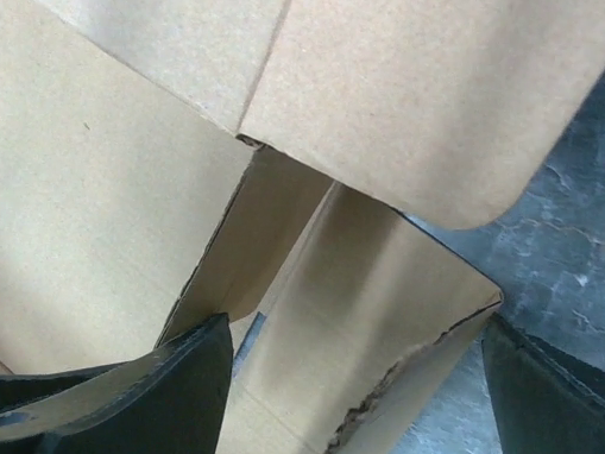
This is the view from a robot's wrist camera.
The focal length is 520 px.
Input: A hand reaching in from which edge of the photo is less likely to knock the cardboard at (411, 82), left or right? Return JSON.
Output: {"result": "left"}
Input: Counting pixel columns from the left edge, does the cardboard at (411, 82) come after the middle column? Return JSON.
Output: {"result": "yes"}
